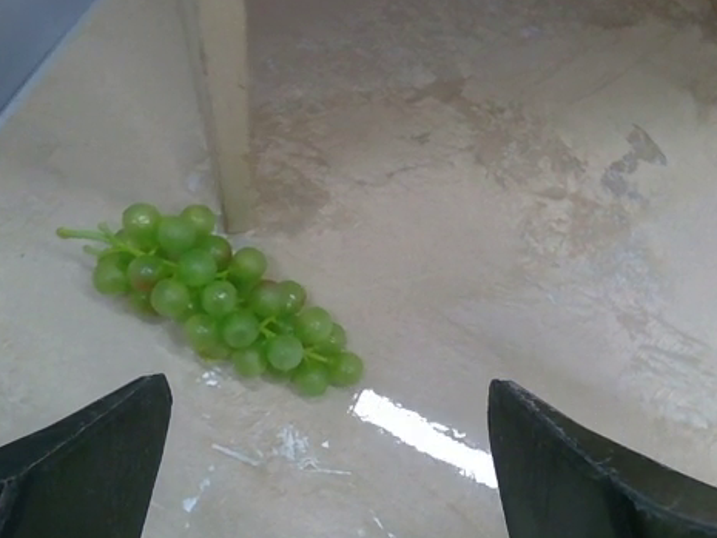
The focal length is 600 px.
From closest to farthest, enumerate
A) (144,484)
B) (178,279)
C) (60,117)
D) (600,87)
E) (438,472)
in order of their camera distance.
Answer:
(144,484)
(178,279)
(438,472)
(60,117)
(600,87)

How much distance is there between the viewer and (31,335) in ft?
1.02

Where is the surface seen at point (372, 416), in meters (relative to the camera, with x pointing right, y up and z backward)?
(0.008, -0.081, -0.325)

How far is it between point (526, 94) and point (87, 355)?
1.030 feet

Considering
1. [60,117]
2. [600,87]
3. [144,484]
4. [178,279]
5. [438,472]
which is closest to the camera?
[144,484]

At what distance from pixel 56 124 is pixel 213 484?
223 mm

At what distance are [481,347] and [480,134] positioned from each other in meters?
0.14

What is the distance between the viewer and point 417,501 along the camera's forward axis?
0.32 metres

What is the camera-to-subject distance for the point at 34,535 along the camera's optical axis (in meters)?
0.08

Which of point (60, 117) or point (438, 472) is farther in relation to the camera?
point (60, 117)

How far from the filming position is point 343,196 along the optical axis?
36.1 centimetres

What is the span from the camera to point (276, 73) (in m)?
0.38

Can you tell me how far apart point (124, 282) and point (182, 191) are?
7.3 centimetres

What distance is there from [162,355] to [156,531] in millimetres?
88

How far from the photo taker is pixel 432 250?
0.36 meters

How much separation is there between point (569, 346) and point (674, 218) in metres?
0.12

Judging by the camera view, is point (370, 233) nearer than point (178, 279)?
No

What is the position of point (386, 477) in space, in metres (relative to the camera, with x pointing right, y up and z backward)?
(0.015, -0.111, -0.317)

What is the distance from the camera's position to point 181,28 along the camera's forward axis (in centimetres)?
37.9

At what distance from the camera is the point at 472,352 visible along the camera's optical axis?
1.130ft

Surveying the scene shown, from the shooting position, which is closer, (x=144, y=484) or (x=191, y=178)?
(x=144, y=484)

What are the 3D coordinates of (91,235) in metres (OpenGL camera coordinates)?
(-0.130, 0.016, -0.293)

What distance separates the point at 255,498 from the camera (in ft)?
1.00
